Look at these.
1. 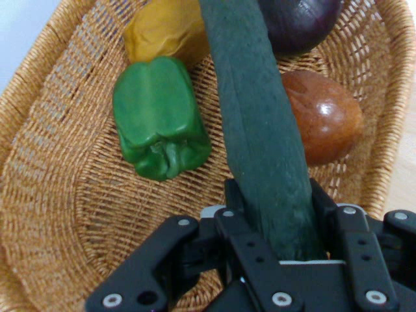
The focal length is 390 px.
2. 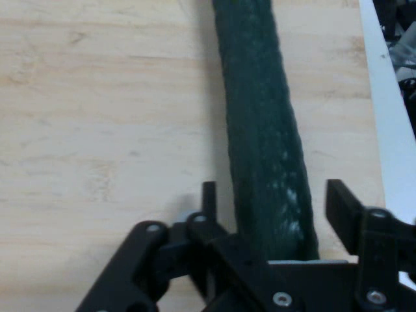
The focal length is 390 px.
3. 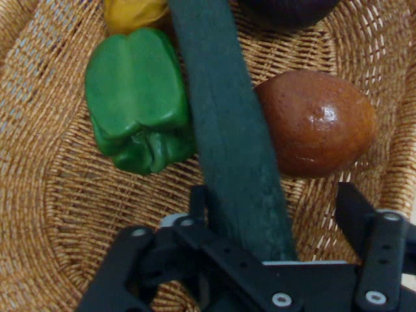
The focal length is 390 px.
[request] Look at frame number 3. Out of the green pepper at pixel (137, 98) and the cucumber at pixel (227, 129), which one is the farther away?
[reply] Farther: the green pepper
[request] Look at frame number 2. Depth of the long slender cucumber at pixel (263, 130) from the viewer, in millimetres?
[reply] About 195mm from the camera.
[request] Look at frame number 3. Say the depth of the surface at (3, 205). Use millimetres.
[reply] I'd estimate 262mm.
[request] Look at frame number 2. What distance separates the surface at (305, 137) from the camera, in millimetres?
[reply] About 241mm from the camera.
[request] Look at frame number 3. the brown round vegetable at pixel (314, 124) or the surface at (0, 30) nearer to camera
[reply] The brown round vegetable at pixel (314, 124) is nearer the lens.
